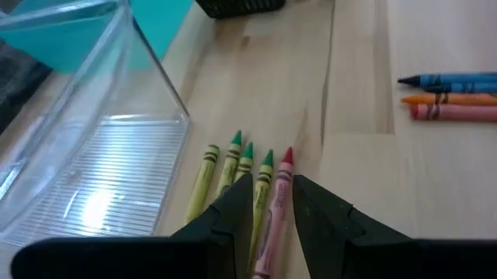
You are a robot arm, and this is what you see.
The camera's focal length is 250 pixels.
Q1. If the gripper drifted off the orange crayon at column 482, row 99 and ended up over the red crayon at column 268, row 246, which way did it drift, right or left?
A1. left

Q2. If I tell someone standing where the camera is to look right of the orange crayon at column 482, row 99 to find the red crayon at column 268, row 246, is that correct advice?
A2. no

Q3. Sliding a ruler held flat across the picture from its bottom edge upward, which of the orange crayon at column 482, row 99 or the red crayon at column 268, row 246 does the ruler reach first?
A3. the red crayon

